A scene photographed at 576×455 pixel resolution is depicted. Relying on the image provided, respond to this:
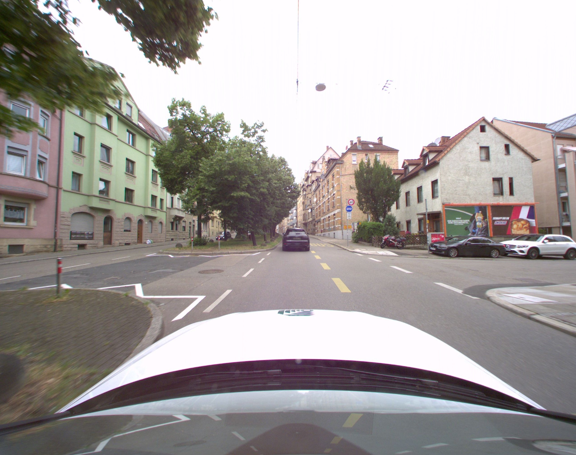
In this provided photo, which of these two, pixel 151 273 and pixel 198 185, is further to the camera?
pixel 198 185

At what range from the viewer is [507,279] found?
23.1 ft

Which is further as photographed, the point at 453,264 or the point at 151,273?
the point at 453,264

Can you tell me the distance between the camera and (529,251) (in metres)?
13.5

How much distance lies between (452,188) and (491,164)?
4.02 meters

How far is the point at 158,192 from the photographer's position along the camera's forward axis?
2962 centimetres

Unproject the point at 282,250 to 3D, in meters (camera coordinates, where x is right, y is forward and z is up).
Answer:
(-0.35, 15.27, -1.56)

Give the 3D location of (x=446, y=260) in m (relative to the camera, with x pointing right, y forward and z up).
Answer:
(8.43, 11.41, -1.74)

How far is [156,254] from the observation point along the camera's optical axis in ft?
46.5

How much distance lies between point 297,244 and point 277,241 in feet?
35.2

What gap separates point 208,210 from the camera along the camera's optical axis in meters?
15.8

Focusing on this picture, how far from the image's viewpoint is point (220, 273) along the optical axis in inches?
303

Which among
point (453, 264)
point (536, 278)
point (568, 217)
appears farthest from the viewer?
point (568, 217)

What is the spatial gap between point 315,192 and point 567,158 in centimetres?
3907

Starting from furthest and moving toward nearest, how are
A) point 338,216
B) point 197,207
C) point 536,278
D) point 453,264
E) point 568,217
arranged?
1. point 338,216
2. point 568,217
3. point 197,207
4. point 453,264
5. point 536,278

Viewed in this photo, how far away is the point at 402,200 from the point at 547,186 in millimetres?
12828

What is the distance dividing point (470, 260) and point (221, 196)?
16222 mm

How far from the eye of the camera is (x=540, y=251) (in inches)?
533

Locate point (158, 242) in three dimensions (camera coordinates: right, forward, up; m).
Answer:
(-17.36, 29.47, -1.96)

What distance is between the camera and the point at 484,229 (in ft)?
58.1

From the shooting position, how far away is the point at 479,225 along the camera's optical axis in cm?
1773

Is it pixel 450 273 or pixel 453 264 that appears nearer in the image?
pixel 450 273

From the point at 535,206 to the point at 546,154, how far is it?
7587 mm
